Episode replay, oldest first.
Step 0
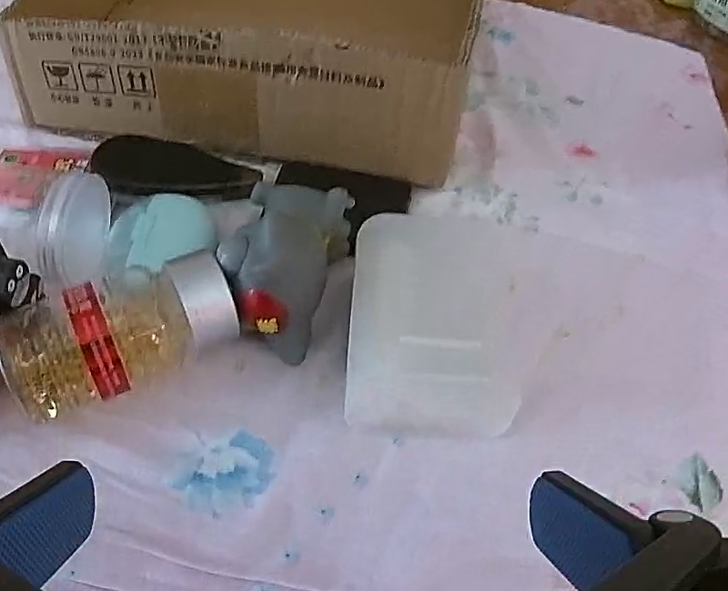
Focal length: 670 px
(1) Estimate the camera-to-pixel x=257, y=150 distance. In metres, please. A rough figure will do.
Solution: Roughly 0.34 m from the viewpoint.
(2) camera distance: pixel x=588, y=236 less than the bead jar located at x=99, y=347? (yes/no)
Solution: No
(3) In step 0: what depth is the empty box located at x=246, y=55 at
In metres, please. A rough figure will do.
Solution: 0.30 m.
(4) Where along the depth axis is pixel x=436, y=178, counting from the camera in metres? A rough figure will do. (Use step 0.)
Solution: 0.34 m from the camera.
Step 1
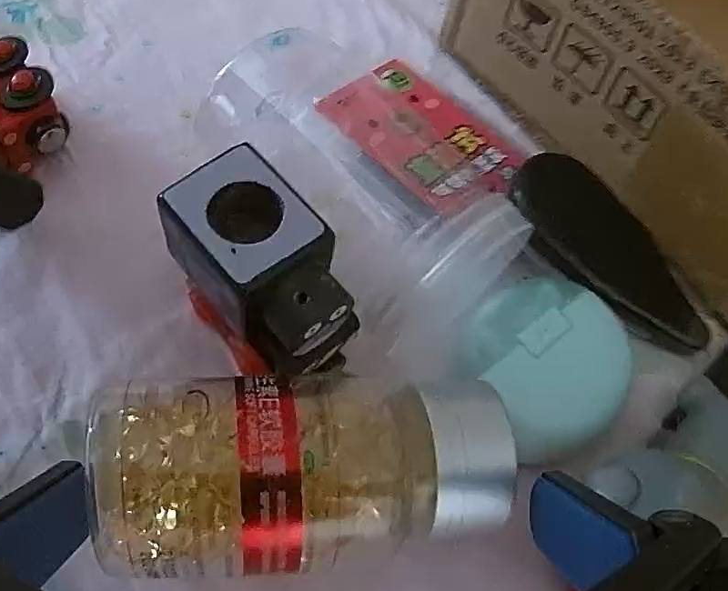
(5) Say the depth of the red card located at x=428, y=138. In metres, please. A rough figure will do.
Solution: The red card located at x=428, y=138 sits about 0.23 m away.
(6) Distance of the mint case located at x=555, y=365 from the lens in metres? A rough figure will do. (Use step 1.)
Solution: 0.18 m or so.
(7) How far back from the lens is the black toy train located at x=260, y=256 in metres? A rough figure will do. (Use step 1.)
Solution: Roughly 0.15 m.
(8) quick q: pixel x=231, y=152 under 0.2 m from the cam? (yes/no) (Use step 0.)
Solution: No
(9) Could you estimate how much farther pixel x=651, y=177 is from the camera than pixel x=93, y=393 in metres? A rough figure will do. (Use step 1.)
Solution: By about 0.04 m.
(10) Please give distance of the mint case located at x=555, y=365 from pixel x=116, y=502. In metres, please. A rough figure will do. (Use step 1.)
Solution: ~0.12 m
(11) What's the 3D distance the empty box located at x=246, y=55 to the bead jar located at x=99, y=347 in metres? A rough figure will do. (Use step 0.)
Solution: Close to 0.15 m.
